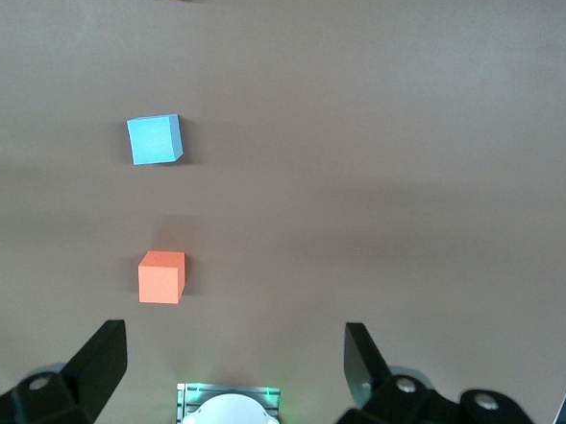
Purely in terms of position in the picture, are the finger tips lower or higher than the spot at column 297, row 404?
Higher
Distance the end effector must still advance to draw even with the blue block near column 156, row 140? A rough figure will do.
36 cm
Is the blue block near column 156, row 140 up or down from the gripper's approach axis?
Up
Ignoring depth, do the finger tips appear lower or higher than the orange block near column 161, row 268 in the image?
Lower
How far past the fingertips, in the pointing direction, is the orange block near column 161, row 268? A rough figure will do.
39 cm
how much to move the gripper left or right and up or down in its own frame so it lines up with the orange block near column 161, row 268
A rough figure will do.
14 cm to the left and 10 cm down
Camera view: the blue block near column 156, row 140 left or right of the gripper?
Left
